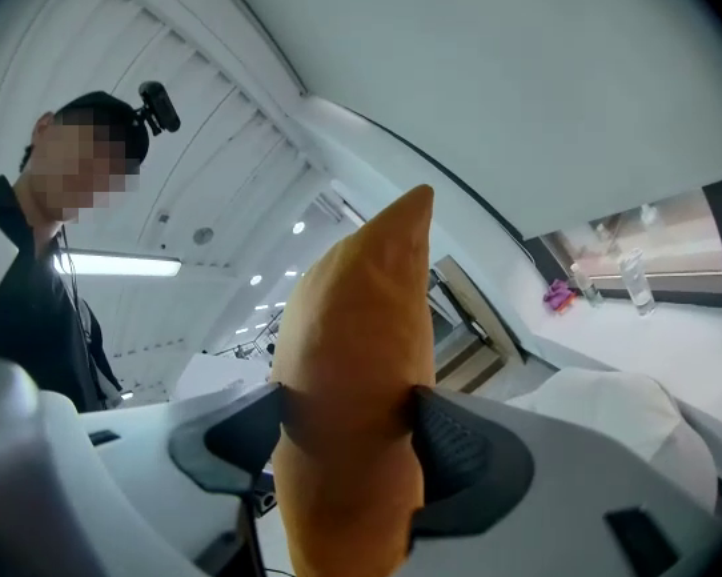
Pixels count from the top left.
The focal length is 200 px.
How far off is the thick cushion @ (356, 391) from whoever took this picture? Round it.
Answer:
Looks like 8 centimetres.
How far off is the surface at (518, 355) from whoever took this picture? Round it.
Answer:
Looks like 127 centimetres.
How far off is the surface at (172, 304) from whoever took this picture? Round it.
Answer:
Looks like 216 centimetres.
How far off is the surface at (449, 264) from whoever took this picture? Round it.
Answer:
Looks like 147 centimetres.
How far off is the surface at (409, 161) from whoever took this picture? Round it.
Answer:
Looks like 103 centimetres.
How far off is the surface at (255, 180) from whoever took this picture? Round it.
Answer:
Looks like 189 centimetres.
